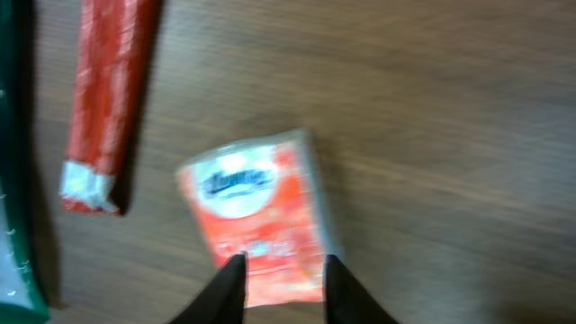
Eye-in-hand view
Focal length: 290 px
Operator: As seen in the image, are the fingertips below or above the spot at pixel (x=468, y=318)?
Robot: The fingertips appear above the spot at pixel (x=468, y=318) in the image.
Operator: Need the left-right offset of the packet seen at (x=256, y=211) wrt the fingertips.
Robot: My estimate is 1.2 cm to the left.
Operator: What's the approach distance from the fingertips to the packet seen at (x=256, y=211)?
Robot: About 3.0 cm, forward only.
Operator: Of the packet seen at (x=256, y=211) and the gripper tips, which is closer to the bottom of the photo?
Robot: The gripper tips are closer to the bottom edge than the packet seen at (x=256, y=211).
